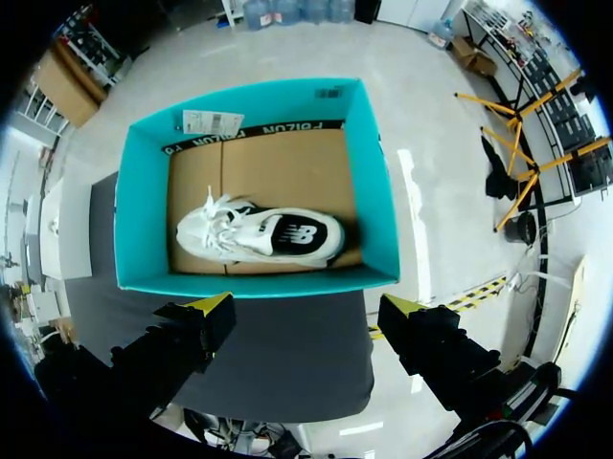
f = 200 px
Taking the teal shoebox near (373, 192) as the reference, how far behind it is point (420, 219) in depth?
89.4 centimetres
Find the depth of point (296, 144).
37.6 centimetres
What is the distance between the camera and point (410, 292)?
112.0 centimetres
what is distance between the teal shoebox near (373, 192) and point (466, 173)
151.9 centimetres
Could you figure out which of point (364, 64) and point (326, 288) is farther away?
point (364, 64)
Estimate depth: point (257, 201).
36.8 centimetres
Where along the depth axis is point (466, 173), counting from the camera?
118.9 centimetres
